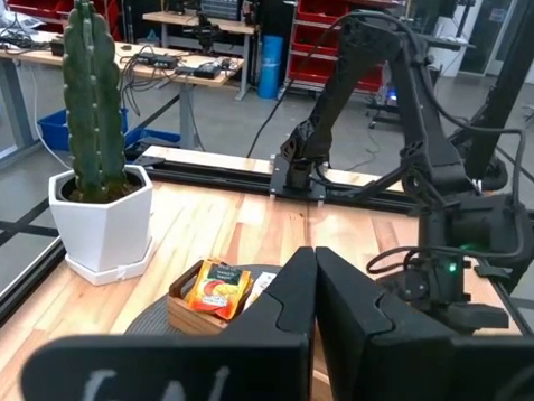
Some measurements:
the large orange sachet at pixel [224, 281] span across (cm)	6.6
the wooden tray at pixel [194, 323] camera range (cm)	45.6
measured depth of the large orange sachet at pixel [224, 281] (cm)	48.0
